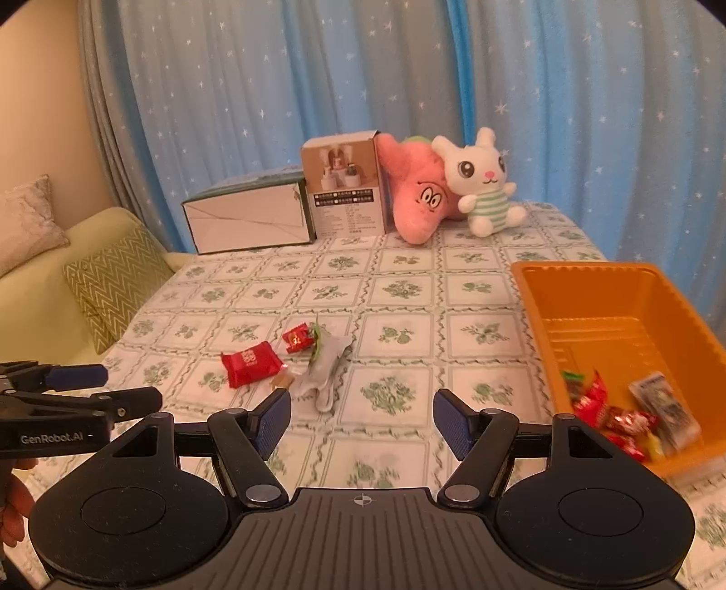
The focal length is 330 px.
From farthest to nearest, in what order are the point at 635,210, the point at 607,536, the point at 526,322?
the point at 635,210
the point at 526,322
the point at 607,536

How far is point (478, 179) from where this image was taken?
1.629ft

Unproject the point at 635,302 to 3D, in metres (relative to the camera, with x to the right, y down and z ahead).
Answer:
(0.340, -0.015, 0.322)

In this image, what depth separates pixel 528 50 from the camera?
18.53 inches

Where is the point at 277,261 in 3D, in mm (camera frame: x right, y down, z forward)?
(-146, -93, 579)

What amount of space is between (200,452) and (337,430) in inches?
8.68

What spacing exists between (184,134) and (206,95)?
0.665 ft

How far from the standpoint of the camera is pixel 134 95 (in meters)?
0.945

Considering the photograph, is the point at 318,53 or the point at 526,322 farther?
the point at 318,53

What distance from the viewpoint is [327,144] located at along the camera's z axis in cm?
52.9

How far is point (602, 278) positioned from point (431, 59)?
0.551 metres

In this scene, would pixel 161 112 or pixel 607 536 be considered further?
pixel 161 112

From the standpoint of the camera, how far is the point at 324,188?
0.573 meters

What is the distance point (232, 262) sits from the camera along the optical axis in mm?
612

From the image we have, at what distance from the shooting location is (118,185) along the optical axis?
120.5 centimetres

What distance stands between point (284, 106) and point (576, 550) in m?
1.008

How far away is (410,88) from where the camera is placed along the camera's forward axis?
621mm
